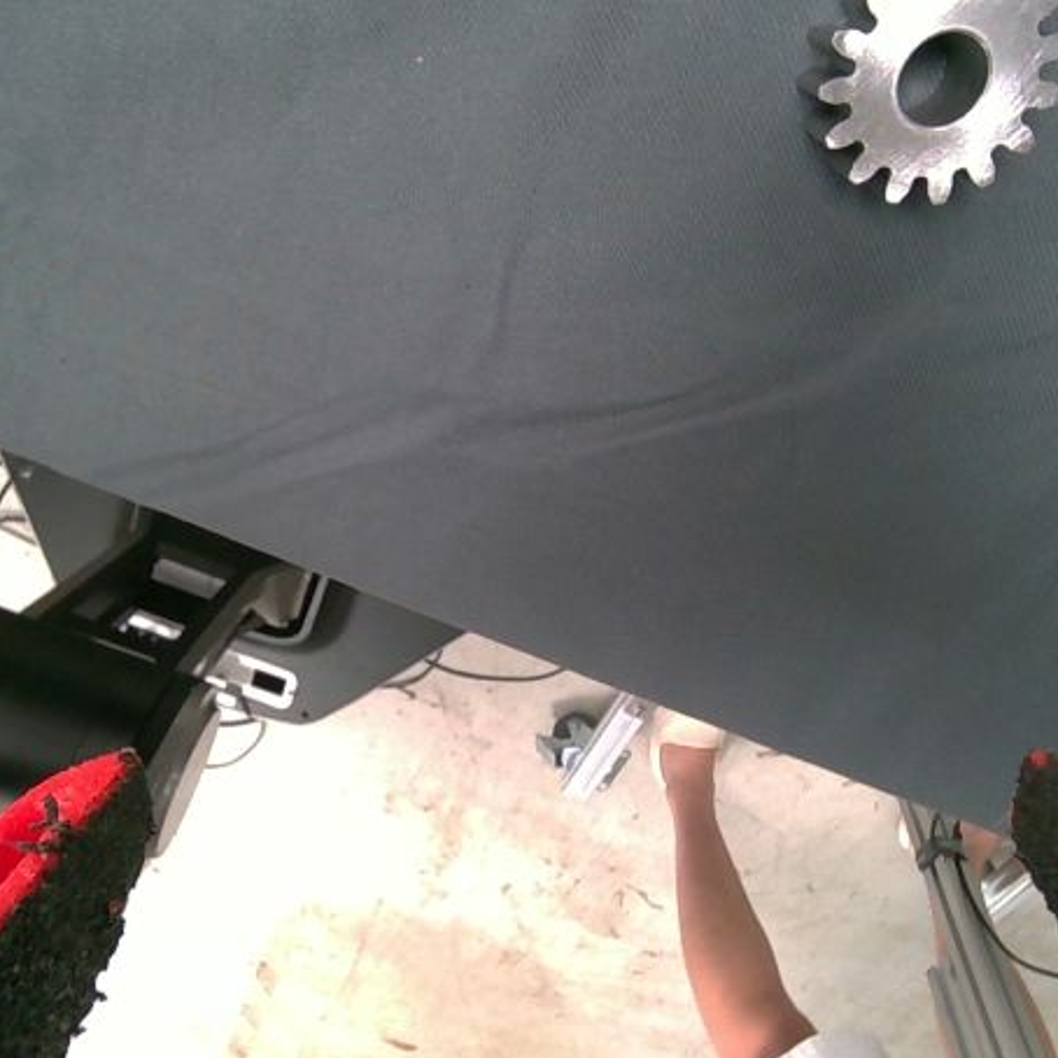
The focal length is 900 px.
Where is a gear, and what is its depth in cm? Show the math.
Pixel: (947, 152)
Endpoints: (826, 102), (1056, 102)
Apparent span = 1056 - 826 = 230 px
True span ≈ 4.1 cm
Depth = focal length * true span / apparent span = 900 * 4.1 / 230 = 16.0 cm
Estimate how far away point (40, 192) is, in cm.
20.3
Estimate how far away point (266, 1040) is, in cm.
205.2
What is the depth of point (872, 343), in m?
0.20
